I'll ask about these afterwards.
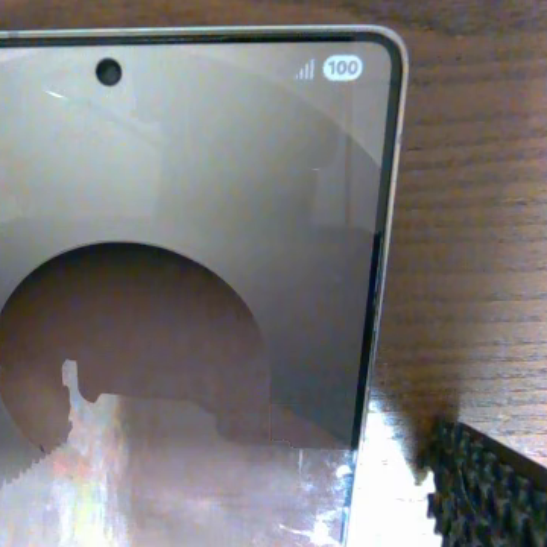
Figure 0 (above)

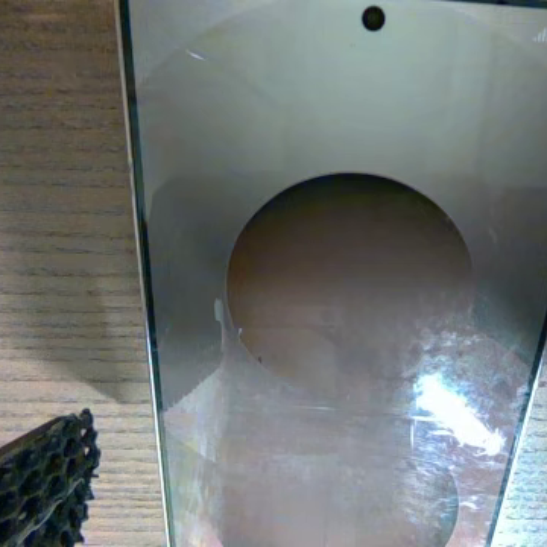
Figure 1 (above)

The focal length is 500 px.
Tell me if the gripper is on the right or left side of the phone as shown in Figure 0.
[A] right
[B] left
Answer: A
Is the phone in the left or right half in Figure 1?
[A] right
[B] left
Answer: A
